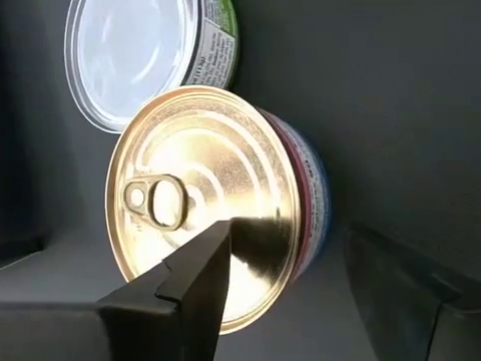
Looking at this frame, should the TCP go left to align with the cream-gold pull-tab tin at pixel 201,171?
yes
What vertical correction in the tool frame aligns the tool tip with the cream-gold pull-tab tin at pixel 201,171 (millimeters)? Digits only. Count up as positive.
21
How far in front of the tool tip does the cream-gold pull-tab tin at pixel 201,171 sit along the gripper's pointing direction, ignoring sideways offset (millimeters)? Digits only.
8
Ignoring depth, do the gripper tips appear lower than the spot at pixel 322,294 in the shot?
no
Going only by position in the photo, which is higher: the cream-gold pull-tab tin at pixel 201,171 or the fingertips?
the cream-gold pull-tab tin at pixel 201,171
